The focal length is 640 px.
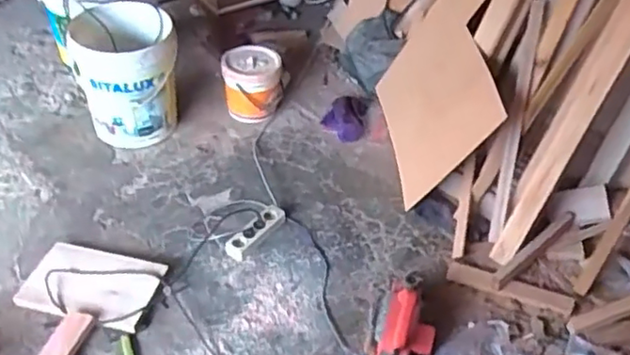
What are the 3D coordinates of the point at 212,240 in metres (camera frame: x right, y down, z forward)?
(-0.278, 0.173, 1.747)

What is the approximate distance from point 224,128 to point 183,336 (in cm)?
81.0

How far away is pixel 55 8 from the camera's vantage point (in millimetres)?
2055

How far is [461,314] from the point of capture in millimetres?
1638

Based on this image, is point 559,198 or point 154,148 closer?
point 559,198

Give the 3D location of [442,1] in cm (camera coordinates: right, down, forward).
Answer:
(43.3, -59.5, 215.8)

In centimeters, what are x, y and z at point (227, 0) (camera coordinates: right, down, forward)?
(-30.9, -62.4, 227.5)

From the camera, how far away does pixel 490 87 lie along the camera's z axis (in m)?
1.881

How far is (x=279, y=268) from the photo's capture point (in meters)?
1.757

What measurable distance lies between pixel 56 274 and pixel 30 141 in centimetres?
59.6

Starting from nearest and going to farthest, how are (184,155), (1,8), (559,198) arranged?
1. (559,198)
2. (184,155)
3. (1,8)

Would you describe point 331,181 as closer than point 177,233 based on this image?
No

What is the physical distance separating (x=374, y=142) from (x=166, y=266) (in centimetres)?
82.7

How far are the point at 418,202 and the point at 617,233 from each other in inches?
22.19

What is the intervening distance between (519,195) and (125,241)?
3.710ft

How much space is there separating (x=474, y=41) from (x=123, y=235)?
1.198 metres

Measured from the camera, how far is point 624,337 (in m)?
1.589

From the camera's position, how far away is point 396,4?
103.24 inches

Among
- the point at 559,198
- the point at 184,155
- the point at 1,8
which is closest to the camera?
the point at 559,198

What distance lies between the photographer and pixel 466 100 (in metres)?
1.939

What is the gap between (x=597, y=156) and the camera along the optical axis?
6.117 ft

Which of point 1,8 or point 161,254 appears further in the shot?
point 1,8

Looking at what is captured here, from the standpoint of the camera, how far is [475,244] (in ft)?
6.046
